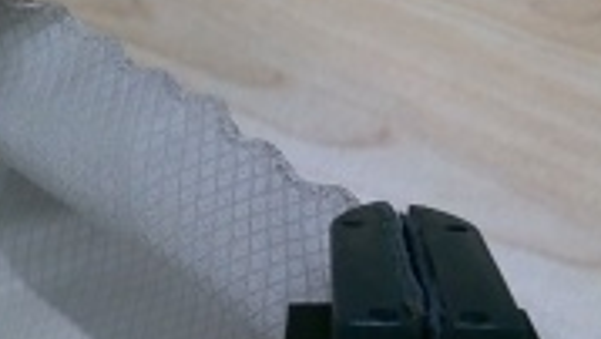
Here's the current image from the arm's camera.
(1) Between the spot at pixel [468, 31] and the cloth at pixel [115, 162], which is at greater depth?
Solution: spot at pixel [468, 31]
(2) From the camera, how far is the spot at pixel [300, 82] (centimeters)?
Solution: 19.4
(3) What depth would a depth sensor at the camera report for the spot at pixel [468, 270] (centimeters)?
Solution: 8.6
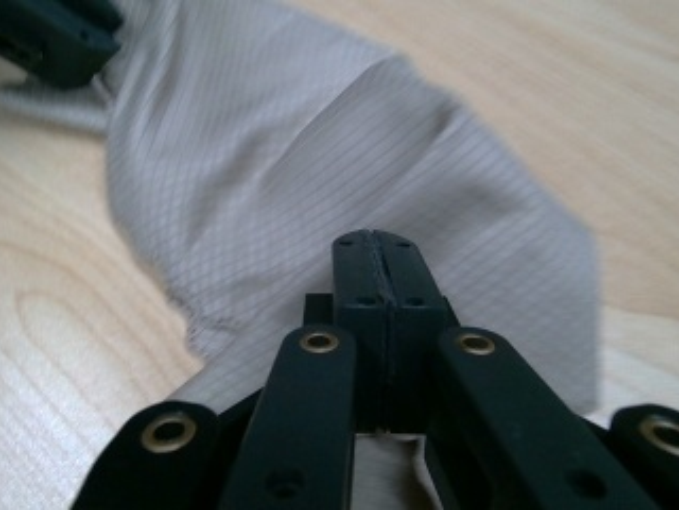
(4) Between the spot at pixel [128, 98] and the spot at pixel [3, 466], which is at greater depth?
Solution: spot at pixel [128, 98]
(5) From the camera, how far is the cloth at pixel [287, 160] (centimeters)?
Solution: 12.8
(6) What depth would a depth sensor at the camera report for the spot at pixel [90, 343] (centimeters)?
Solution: 11.8
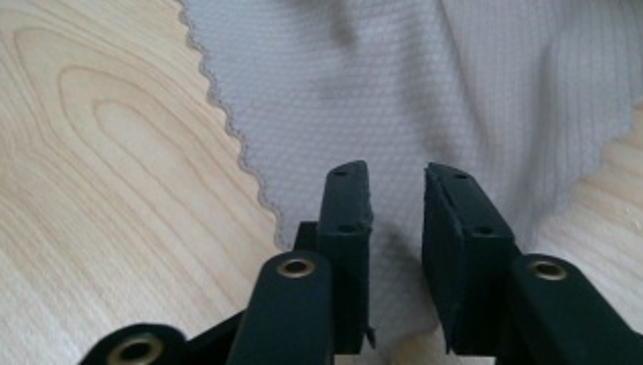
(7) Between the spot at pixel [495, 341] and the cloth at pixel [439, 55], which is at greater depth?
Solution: cloth at pixel [439, 55]
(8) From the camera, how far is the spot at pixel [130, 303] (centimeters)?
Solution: 11.9
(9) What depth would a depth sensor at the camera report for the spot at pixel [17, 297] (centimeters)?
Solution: 12.2
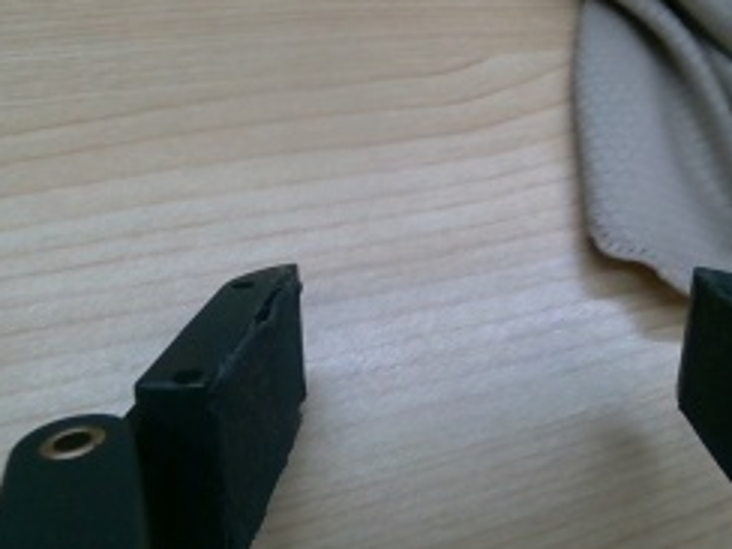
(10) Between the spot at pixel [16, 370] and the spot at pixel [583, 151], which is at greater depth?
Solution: spot at pixel [583, 151]
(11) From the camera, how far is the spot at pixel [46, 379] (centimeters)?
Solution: 11.2
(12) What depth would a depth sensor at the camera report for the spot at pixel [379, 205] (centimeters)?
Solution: 13.1
